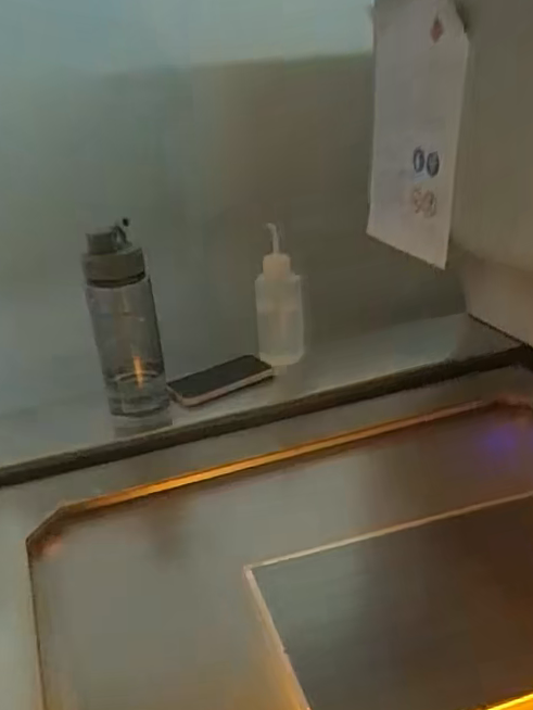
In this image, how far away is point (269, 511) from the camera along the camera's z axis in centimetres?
83.6

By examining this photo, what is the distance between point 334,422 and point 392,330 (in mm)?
455

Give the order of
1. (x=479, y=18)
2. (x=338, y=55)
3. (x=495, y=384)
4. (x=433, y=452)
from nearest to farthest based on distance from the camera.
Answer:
1. (x=479, y=18)
2. (x=433, y=452)
3. (x=495, y=384)
4. (x=338, y=55)

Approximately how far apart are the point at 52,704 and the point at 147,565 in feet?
0.857

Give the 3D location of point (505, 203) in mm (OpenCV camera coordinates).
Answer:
(318, -194, 872)

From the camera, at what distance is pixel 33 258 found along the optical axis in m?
1.198

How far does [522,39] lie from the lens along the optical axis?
0.736 meters

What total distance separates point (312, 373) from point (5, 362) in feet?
2.210

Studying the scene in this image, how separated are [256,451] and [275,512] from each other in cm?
8.9

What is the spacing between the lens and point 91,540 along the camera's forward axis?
78.1 centimetres

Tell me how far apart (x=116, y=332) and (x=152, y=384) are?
97 mm

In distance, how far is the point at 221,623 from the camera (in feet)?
2.736

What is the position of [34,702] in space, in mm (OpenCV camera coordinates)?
(-224, 336, 557)

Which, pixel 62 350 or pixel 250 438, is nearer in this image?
pixel 250 438

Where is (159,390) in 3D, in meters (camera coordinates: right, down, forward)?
(-0.161, 0.059, 0.939)

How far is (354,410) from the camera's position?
93.0 centimetres

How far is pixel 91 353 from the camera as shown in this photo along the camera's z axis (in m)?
1.363

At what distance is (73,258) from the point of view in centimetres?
118.8

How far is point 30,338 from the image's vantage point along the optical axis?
1361 millimetres

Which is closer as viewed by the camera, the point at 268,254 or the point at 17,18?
the point at 17,18

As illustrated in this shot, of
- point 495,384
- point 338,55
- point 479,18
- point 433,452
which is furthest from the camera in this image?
point 338,55

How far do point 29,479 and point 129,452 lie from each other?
13.7 centimetres
